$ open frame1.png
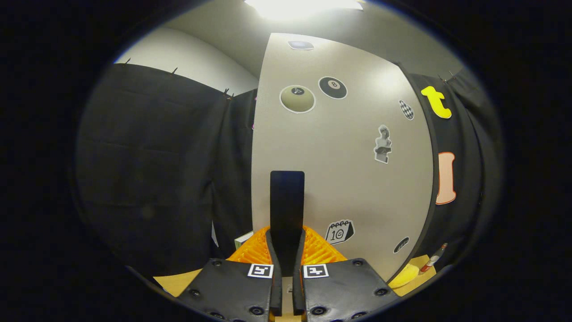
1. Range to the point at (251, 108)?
Roughly 100.2 cm.
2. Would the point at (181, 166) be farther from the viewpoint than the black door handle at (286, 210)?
Yes
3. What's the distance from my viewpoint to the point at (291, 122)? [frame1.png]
15.2 cm or so.
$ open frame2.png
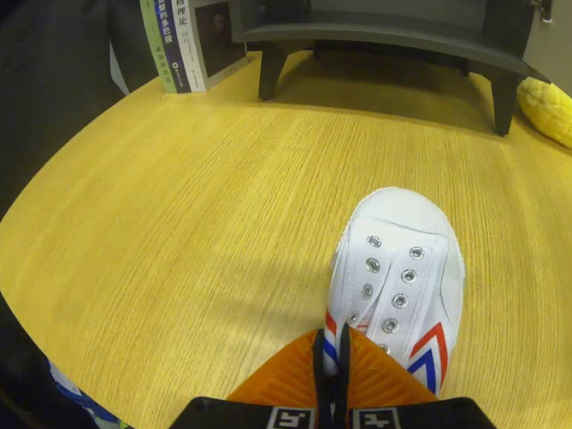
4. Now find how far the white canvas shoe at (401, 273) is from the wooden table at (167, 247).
Close to 17.8 cm.
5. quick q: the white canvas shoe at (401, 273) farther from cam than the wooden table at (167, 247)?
No
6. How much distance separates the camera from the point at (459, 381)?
Somewhere near 11.8 cm.
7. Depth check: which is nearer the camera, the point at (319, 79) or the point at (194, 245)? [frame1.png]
Pretty sure it's the point at (319, 79).
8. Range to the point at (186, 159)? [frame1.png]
77.0 cm from the camera.
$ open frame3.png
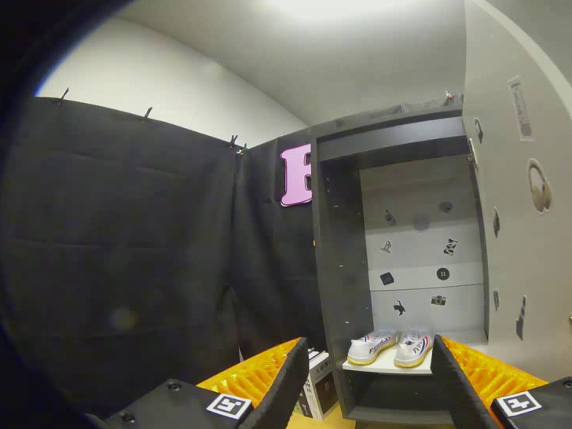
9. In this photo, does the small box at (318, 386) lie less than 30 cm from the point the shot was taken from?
No
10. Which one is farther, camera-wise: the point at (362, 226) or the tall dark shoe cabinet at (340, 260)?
The point at (362, 226) is further.
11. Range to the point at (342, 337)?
Roughly 50.7 cm from the viewpoint.
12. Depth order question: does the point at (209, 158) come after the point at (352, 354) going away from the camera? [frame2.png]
Yes
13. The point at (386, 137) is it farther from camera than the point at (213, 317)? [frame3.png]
No
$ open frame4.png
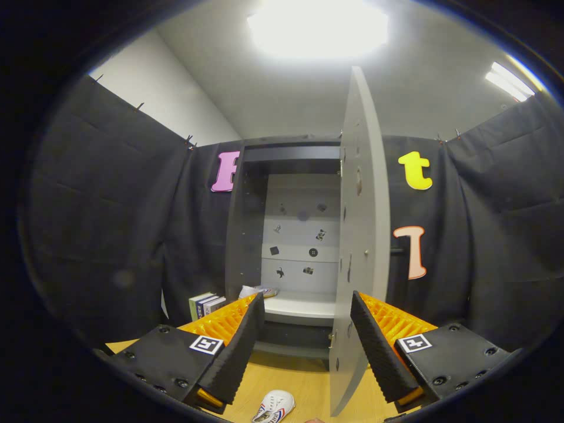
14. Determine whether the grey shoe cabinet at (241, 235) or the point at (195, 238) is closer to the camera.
Looks like the grey shoe cabinet at (241, 235).
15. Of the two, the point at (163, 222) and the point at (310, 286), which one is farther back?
The point at (163, 222), it's more distant.
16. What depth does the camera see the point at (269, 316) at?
About 72.1 cm from the camera.
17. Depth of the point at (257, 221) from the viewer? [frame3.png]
Depth: 118.8 cm.
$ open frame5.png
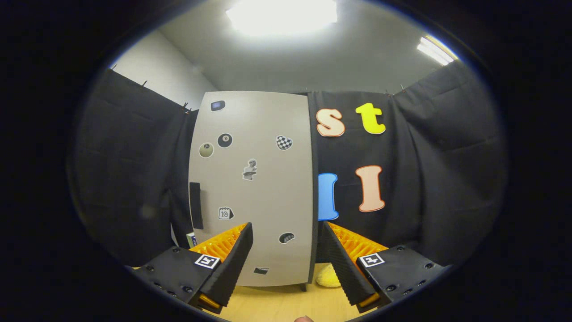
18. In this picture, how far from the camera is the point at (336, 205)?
It's roughly 75.3 cm from the lens.
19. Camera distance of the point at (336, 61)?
I'd estimate 129.7 cm.
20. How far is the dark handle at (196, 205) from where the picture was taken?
26.6 cm or so.
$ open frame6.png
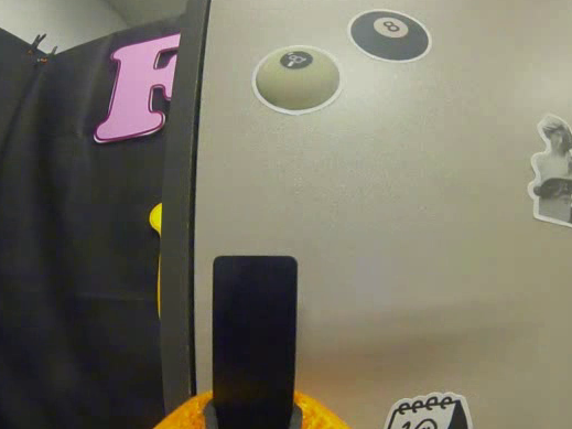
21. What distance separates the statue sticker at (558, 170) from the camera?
It's about 13.8 cm away.
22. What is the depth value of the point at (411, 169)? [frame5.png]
Depth: 64.7 cm.
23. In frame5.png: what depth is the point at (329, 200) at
Roughly 74.7 cm.
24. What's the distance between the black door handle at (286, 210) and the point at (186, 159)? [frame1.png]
About 93.4 cm, straight-line.
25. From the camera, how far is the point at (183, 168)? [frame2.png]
The depth is 27.5 cm.
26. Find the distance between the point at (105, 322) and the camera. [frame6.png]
I'd say 63.9 cm.
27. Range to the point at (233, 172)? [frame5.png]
Looks like 29.2 cm.
